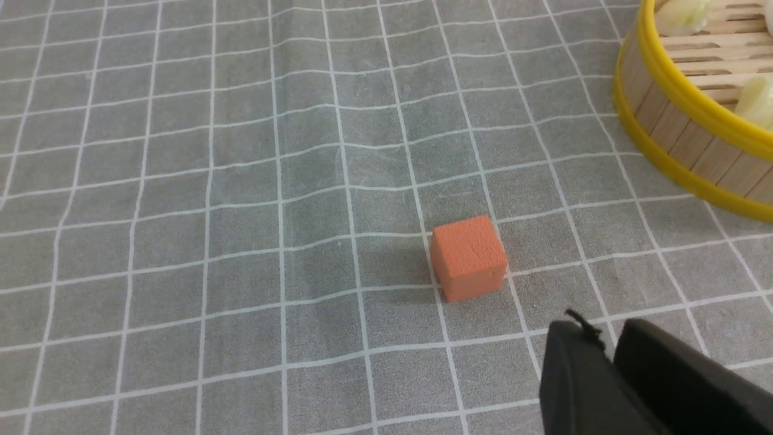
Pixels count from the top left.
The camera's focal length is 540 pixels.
how wide would u say the orange cube is
Reply in plain English.
About 44 millimeters across.
depth of the cloth
Reply in plain English.
It's 387 millimeters away.
